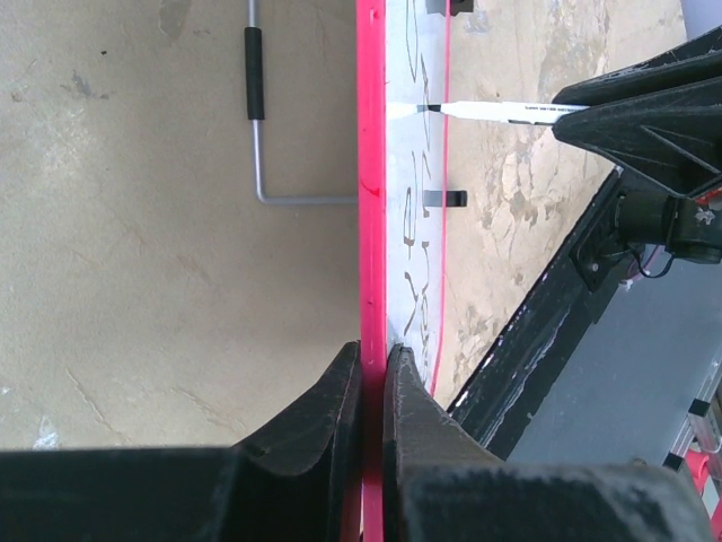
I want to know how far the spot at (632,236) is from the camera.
roughly 53.7 cm
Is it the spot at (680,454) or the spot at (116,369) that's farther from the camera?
the spot at (680,454)
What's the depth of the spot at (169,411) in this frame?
roughly 30.6 cm
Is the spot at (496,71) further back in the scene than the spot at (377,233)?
yes
